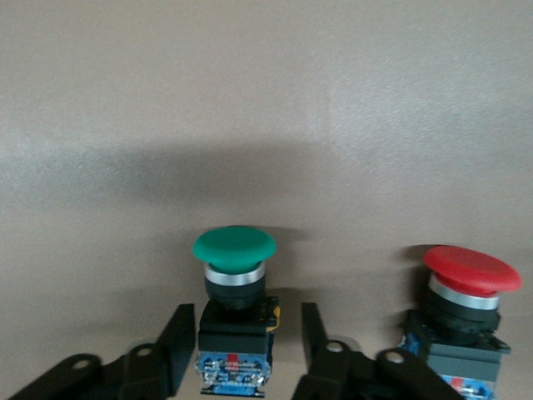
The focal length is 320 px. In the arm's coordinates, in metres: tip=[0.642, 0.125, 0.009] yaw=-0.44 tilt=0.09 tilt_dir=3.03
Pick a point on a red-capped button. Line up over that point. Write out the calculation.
Red-capped button: pixel (472, 272)
Spot straight below the gripper: (247, 318)
Offset right in the picture ≈ 0.100 m
Offset up in the picture ≈ 0.031 m
Picture right, in the arm's axes = (cos(yaw), sin(yaw)) = (cos(-0.44), sin(-0.44)) = (0.905, -0.426)
Picture up, in the arm's axes = (-sin(yaw), cos(yaw)) = (0.426, 0.905)
Move = offset right × picture right + offset up × picture up = 0.100 × (0.905, -0.426) + 0.031 × (0.426, 0.905) = (0.104, -0.015) m
Goal = tip + move = (0.642, 0.125) + (0.104, -0.015) = (0.746, 0.110) m
Length of the move = √(0.104² + (-0.015)²) = 0.105 m
Lined up before moving (within 0.02 m)? 0.105 ≥ 0.02, so no
